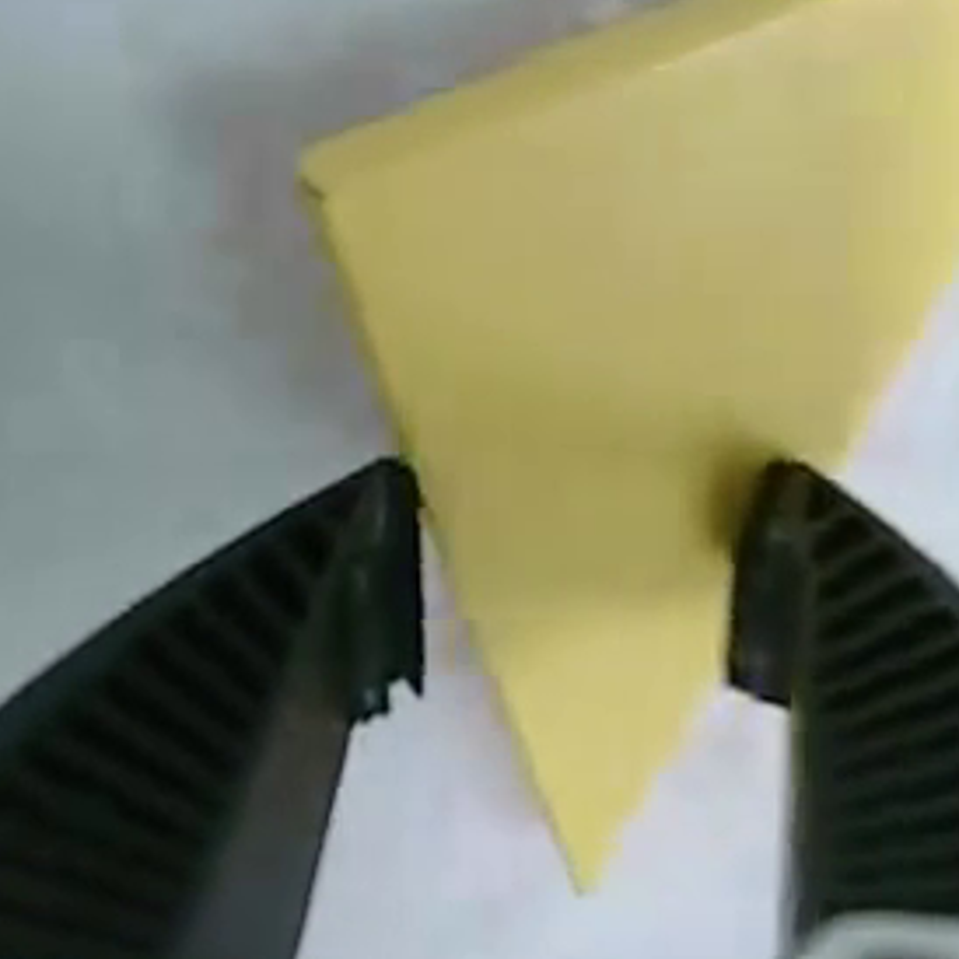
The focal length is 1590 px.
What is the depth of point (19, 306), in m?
0.131
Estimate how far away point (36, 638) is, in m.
0.138
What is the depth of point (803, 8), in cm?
11.8
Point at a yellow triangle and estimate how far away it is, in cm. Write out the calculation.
Location: (645, 264)
Edge pixels: (458, 92), (899, 358)
Size in pixels = sqrt((899 - 458)^2 + (358 - 92)^2) = 515 px
True size ≈ 4.3 cm
Distance from the camera = focal length * true size / size in pixels = 1590 * 4.3 / 515 = 13.3 cm
